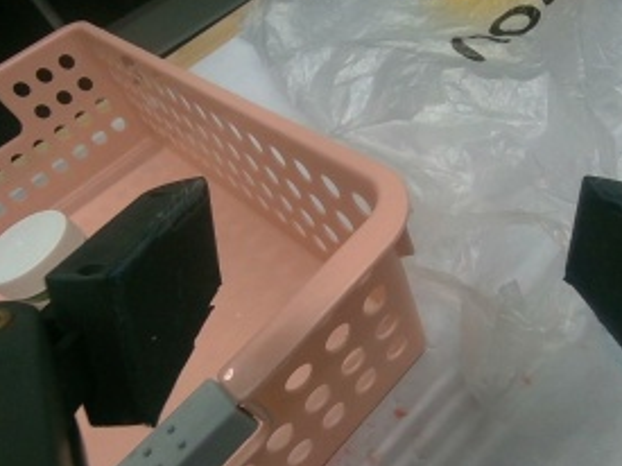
Question: Of pixel [206, 265] and pixel [562, 437], which has the smaller depth?
Answer: Pixel [206, 265].

Question: Where along the depth axis is pixel [444, 109], counting from the camera, in centimeters? Roughly is fine. Spell it out.
Answer: Twenty-seven centimetres.

Question: Pixel [584, 401] — depth, in centimeters? Roughly is fine. Spell it out.
Answer: Fifteen centimetres.

Question: From where this photo was taken, how far away is pixel [121, 225], in centimeters? Roughly is fine. Spell it out.
Answer: Nine centimetres.

Question: For this image, determine the depth of pixel [487, 136]. I need it in centimeters. Roughly is fine. Spell it out.
Answer: Twenty-four centimetres.

Question: Need depth of pixel [177, 68] from the camera. I need it in centimeters. Roughly is fine. Spell it out.
Answer: Twenty-two centimetres.

